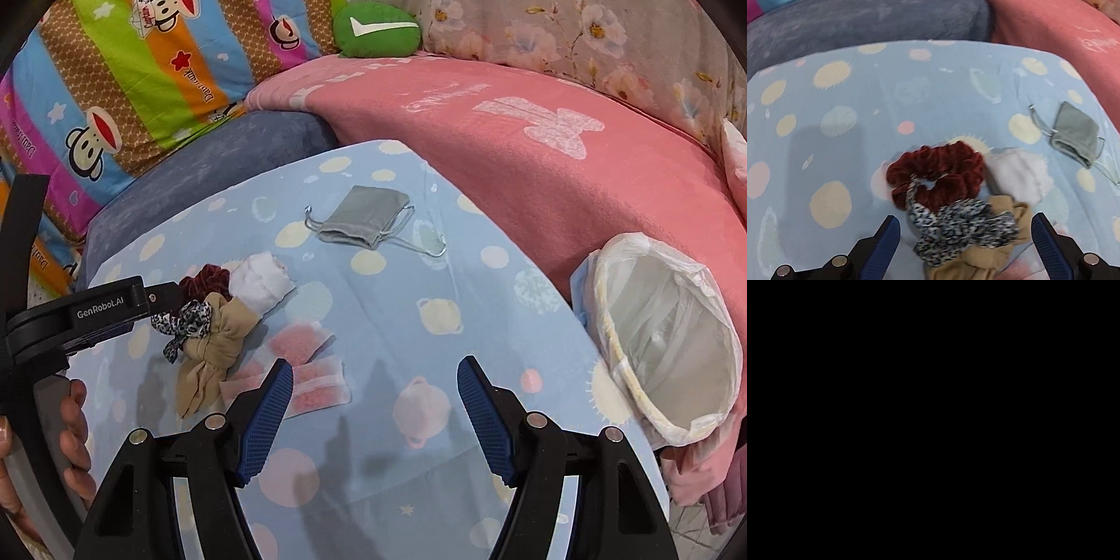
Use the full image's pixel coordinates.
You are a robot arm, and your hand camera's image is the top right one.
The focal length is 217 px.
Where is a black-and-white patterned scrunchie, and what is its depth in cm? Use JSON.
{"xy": [960, 229], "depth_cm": 14.7}
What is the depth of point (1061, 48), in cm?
42.9
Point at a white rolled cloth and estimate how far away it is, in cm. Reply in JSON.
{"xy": [1018, 172], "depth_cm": 19.6}
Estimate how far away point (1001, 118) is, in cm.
26.8
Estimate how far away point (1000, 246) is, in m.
0.152
